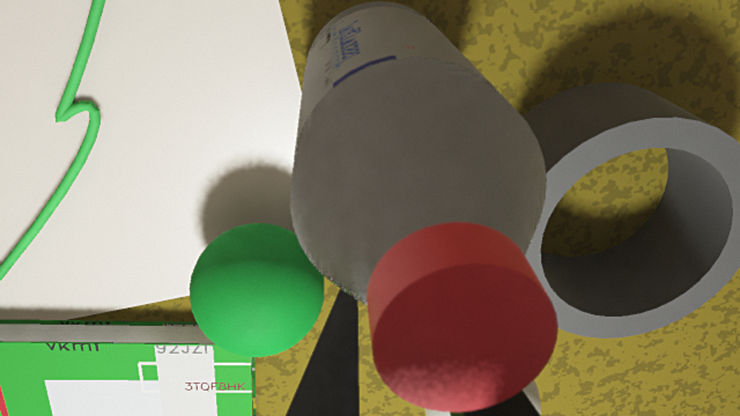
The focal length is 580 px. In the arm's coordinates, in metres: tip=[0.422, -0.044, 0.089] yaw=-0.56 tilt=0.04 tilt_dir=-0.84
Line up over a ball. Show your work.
Ball: pixel (256, 290)
Where the gripper would land: (369, 157)
Gap right in the image ≈ -0.047 m
Gap up in the image ≈ -0.032 m
Image right, in the arm's axes = (cos(yaw), sin(yaw)) = (cos(-0.56), sin(-0.56)) = (0.847, -0.531)
Image up, in the arm's axes = (-sin(yaw), cos(yaw)) = (0.531, 0.847)
Move = gap right × image right + gap up × image up = -0.047 × (0.847, -0.531) + (-0.032) × (0.531, 0.847) = (-0.057, -0.002) m
Goal = tip + move = (0.422, -0.044) + (-0.057, -0.002) = (0.365, -0.046) m
Distance to move = √((-0.057)² + (-0.002)²) = 0.057 m
Lined up already (within 0.02 m)? 0.057 ≥ 0.02, so no
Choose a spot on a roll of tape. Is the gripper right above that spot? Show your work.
Roll of tape: pixel (672, 236)
Where the gripper would land: (369, 157)
Gap right in the image ≈ 0.136 m
Gap up in the image ≈ -0.035 m
Image right, in the arm's axes = (cos(yaw), sin(yaw)) = (cos(-0.56), sin(-0.56)) = (0.847, -0.531)
Image up, in the arm's axes = (-sin(yaw), cos(yaw)) = (0.531, 0.847)
Move = gap right × image right + gap up × image up = 0.136 × (0.847, -0.531) + (-0.035) × (0.531, 0.847) = (0.097, -0.102) m
Goal = tip + move = (0.422, -0.044) + (0.097, -0.102) = (0.519, -0.146) m
Distance to move = √(0.097² + (-0.102)²) = 0.141 m
Lined up (within 0.02 m)? 0.141 ≥ 0.02, so no
